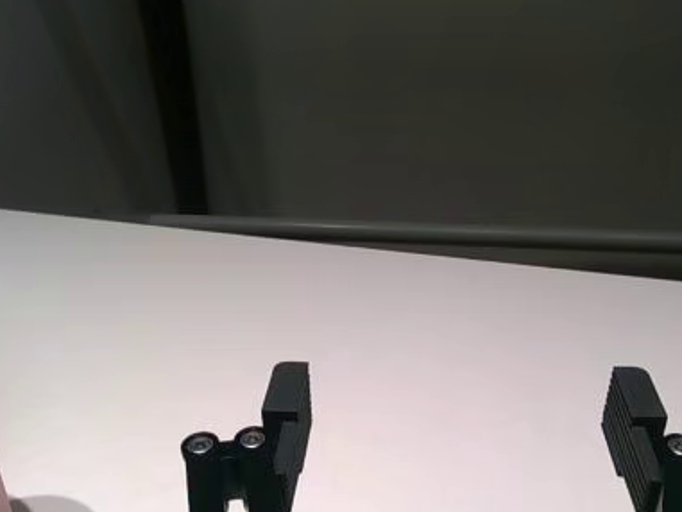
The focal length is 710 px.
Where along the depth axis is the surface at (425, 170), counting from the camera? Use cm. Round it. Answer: Roughly 92 centimetres.
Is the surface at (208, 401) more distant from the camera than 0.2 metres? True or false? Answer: True.
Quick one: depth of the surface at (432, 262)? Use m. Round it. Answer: Roughly 0.47 metres.
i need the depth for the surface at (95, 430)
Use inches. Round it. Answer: Roughly 13 inches.
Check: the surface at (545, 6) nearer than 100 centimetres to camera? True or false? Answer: True.
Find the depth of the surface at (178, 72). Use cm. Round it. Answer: Roughly 96 centimetres.
